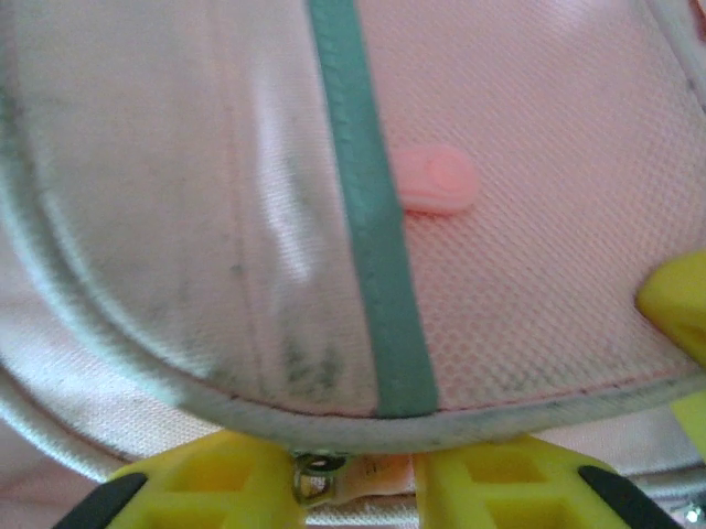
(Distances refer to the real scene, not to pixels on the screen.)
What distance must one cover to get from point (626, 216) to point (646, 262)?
1.0cm

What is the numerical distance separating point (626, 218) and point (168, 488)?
0.098 meters

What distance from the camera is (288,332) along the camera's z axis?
6.9 cm

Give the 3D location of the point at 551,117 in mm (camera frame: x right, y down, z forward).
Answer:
(42, -31, 92)

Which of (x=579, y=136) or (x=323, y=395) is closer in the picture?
(x=323, y=395)

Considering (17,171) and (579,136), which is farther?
(579,136)

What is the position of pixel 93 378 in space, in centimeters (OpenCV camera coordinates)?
(-4.9, 2.2, 8.2)

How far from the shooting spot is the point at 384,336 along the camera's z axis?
69 mm

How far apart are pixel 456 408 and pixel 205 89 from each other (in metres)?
0.069

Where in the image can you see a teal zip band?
(368, 222)

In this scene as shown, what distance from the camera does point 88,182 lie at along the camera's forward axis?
0.071m

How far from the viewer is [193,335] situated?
6.7 cm

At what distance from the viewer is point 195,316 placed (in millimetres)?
68

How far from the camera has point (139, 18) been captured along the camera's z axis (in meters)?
0.079

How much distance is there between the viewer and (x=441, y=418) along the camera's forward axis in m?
0.067

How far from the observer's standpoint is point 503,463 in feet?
0.232

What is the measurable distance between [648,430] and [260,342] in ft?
0.293
